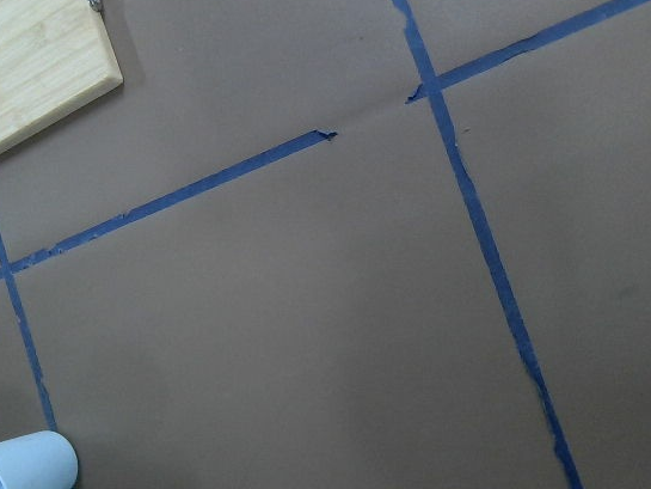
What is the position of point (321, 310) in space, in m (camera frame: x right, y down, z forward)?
(-0.003, 0.048, 0.406)

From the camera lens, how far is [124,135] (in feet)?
1.470

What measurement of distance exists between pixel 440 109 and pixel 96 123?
280 mm

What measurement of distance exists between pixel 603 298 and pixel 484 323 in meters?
0.075

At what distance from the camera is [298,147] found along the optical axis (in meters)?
0.408

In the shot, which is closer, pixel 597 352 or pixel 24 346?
pixel 597 352

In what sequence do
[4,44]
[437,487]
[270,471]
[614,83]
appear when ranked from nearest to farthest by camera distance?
[614,83] → [437,487] → [270,471] → [4,44]

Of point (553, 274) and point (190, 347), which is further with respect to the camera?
point (190, 347)

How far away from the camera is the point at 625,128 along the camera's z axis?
13.78 inches

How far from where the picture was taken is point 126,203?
1.474ft

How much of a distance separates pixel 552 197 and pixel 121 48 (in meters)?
0.350

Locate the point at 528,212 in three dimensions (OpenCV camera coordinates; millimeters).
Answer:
(133, -21, 366)

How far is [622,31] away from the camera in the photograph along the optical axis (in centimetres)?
34.9

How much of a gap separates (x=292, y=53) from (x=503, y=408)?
0.291 metres

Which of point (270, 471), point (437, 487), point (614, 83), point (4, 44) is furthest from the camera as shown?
point (4, 44)

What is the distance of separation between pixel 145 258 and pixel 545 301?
302 millimetres

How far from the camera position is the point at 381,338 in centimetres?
39.5

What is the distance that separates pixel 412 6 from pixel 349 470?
33.2cm

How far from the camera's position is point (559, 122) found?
1.182 feet

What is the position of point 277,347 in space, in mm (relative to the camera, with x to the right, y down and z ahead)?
(-36, 78, 416)

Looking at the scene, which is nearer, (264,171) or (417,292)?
(417,292)

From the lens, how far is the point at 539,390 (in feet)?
1.202

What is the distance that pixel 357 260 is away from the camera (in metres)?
0.398
